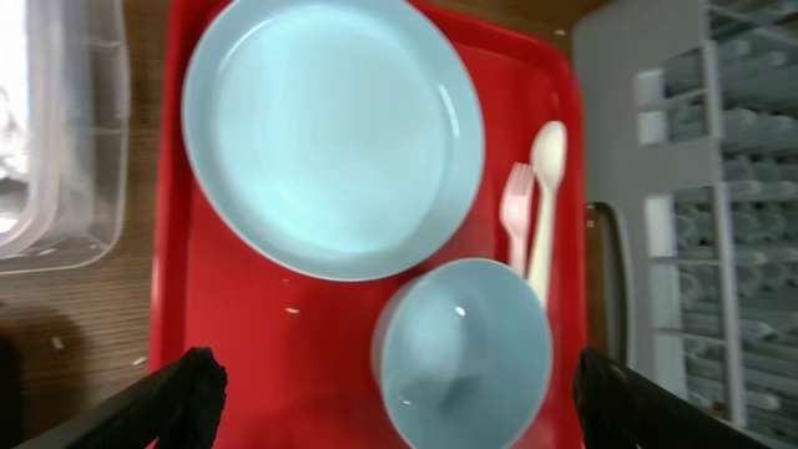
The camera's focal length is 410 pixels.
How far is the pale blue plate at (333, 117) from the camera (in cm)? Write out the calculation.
Physical span ≈ 18.3 cm
Edge pixels: (186, 140), (483, 140)
Span in the image = 483 - 186 = 297 px
Depth = focal length * physical span / span in the image = 410 * 18.3 / 297 = 25.3 cm
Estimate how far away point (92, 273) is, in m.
0.204
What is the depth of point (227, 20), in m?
0.225
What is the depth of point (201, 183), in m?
0.211
